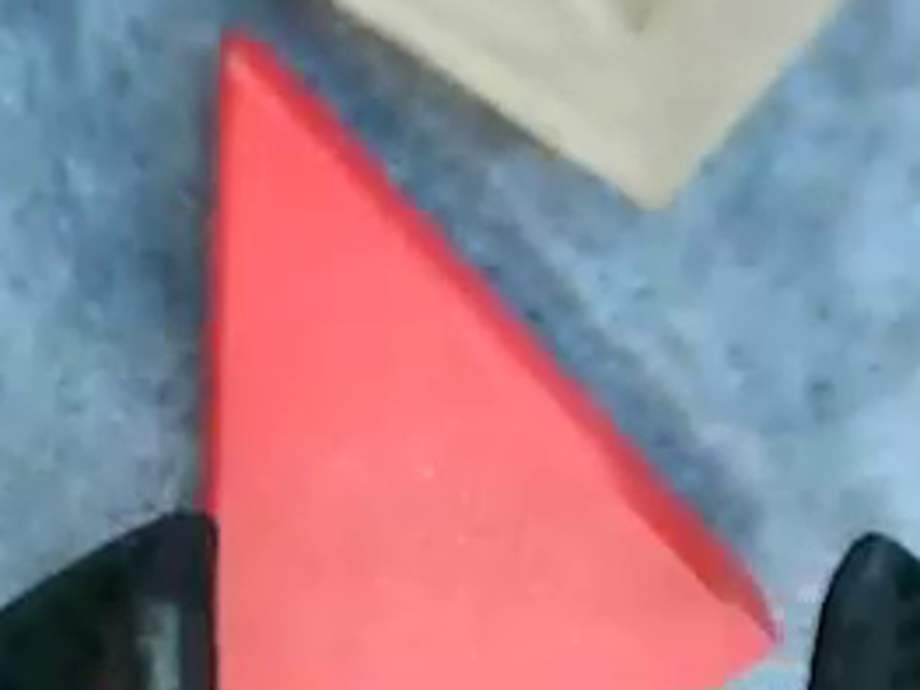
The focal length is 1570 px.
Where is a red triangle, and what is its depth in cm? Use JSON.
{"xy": [466, 600], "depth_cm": 12.7}
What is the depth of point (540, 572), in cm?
12.5
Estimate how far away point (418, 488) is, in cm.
12.2
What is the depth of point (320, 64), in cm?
11.7
